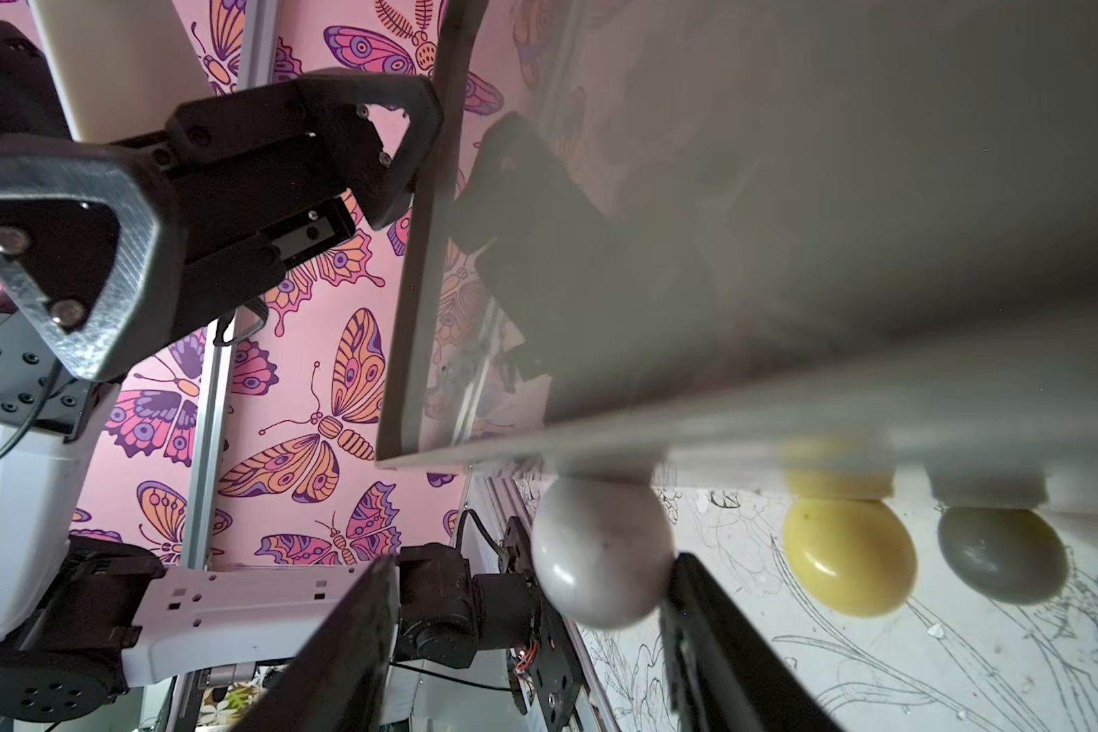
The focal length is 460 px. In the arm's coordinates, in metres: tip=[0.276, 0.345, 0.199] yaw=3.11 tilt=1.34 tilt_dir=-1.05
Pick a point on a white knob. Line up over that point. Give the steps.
White knob: at (598, 551)
Where the gripper would land: (901, 588)
Error right in the image ≈ 0.026 m, ignoring height (the point only appears left of the landing spot because of the viewpoint)
Error up in the image ≈ 0.003 m
Image right, in the arm's axes = (cos(yaw), sin(yaw)) = (cos(3.11), sin(3.11)) = (-1.000, 0.032)
Image up, in the arm's axes = (-sin(yaw), cos(yaw)) = (-0.032, -1.000)
Move = error right × image right + error up × image up = 0.026 × (-1.000, 0.032) + 0.003 × (-0.032, -1.000) = (-0.026, -0.002) m
Target = tip + move = (0.276, 0.345) + (-0.026, -0.002) = (0.250, 0.343) m
Distance to move = √((-0.026)² + (-0.002)²) = 0.026 m
Lined up already (within 0.02 m)? 0.026 ≥ 0.02, so no
